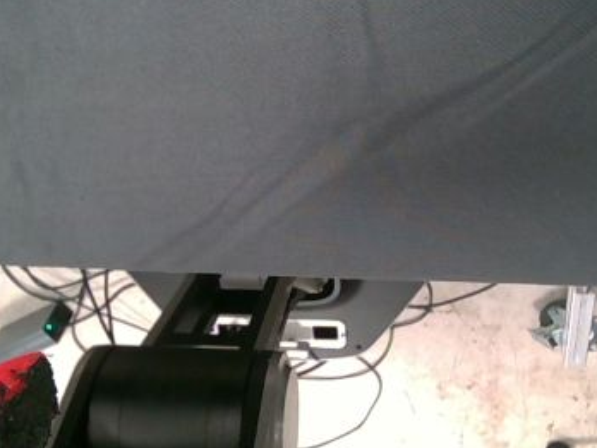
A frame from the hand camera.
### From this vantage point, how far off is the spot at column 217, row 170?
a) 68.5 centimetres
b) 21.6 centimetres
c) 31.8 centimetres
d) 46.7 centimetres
b

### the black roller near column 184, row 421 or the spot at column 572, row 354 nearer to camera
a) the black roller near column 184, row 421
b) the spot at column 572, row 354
a

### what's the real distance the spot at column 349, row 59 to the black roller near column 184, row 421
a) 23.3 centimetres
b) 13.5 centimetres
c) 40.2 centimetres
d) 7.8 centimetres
c

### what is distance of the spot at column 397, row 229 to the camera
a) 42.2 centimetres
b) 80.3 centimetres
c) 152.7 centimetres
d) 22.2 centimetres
d

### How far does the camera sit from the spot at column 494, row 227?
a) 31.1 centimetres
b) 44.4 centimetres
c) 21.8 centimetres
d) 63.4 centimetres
c

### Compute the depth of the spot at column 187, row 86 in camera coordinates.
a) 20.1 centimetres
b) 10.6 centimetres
a

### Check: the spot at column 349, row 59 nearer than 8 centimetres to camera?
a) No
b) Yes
a

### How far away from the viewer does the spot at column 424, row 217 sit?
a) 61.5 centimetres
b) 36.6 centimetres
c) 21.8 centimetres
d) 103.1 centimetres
c

